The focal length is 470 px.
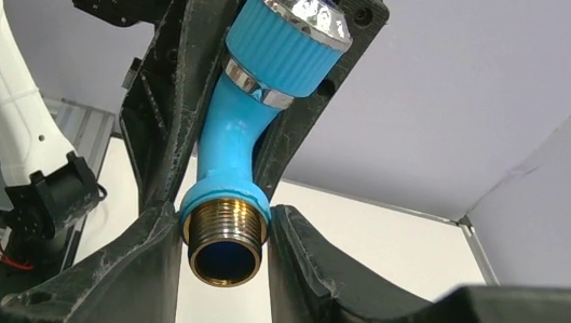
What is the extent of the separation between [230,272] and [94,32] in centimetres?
63.9

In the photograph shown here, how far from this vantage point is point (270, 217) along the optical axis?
0.451ft

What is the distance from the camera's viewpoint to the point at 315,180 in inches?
35.50

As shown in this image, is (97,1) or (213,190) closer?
(213,190)

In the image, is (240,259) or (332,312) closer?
(332,312)

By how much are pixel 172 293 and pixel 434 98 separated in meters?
0.736

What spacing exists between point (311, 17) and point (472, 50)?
66.1cm

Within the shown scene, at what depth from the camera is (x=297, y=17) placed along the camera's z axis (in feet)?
0.487

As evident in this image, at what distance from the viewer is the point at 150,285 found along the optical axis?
92mm

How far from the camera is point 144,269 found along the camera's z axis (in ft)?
0.290

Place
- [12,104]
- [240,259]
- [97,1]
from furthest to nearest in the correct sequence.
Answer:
[12,104]
[97,1]
[240,259]

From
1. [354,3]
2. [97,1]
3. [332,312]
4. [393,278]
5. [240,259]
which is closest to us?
[332,312]

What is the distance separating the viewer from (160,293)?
0.104m

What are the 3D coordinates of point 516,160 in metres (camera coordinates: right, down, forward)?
(0.421, -0.002, 0.906)

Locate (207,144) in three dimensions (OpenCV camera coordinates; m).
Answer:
(-0.027, -0.006, 0.159)

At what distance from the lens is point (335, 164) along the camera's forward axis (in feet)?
2.878

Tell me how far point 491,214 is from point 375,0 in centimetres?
85.0

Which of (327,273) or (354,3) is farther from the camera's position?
(354,3)

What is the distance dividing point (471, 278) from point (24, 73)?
0.779 meters

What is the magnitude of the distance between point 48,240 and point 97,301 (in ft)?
1.709

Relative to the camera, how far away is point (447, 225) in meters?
0.945

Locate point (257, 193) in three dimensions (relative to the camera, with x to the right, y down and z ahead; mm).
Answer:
(-9, 9, 137)

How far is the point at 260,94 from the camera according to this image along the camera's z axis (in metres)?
0.162
